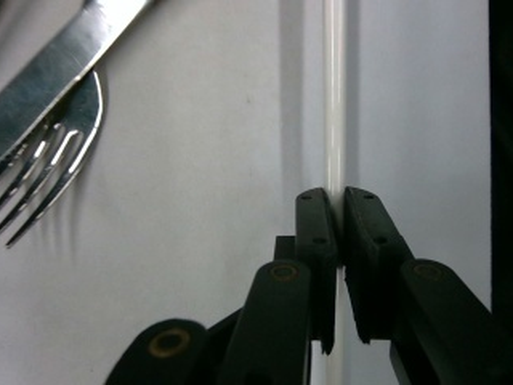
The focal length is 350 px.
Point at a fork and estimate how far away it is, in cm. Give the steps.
Position in the image: (56, 146)
Edge pixels: (23, 143), (67, 187)
Size in pixels = √((67 − 23)² + (187 − 143)²) = 62 px
True size ≈ 2.0 cm
Depth = focal length × true size ÷ size in pixels = 350 × 2.0 ÷ 62 = 11.3 cm
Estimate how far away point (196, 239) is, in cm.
12.8
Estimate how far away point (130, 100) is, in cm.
12.2
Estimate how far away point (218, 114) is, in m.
0.124
